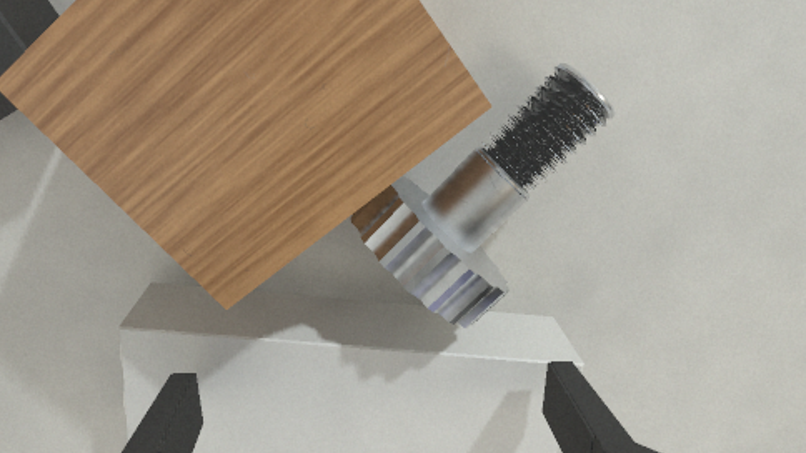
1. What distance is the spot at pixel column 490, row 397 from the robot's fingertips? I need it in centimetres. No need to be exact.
4 centimetres
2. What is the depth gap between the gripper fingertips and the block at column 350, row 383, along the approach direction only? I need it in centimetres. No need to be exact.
1 centimetre
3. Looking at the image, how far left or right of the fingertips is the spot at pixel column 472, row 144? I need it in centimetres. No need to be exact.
3 centimetres to the right
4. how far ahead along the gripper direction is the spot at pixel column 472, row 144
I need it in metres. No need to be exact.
0.04 metres
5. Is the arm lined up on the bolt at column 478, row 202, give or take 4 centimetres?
no
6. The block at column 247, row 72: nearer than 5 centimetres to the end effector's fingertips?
no
